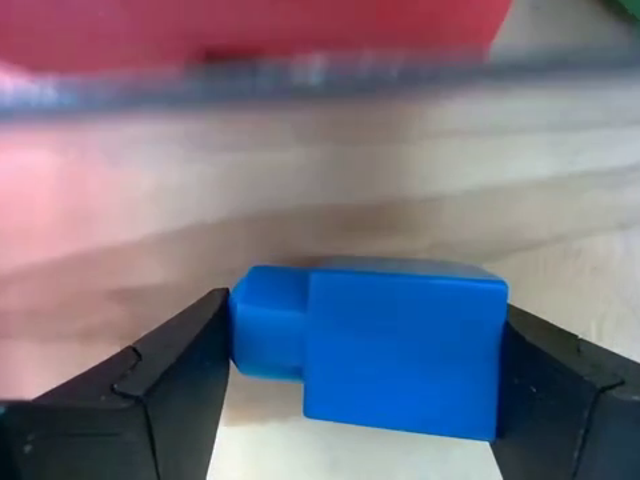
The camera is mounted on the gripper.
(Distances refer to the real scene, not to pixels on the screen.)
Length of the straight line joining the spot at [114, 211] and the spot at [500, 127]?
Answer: 0.108m
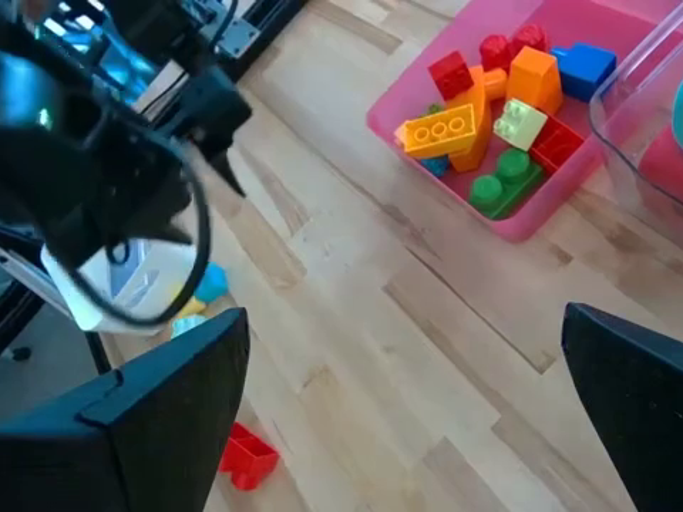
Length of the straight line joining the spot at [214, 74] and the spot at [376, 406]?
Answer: 0.303m
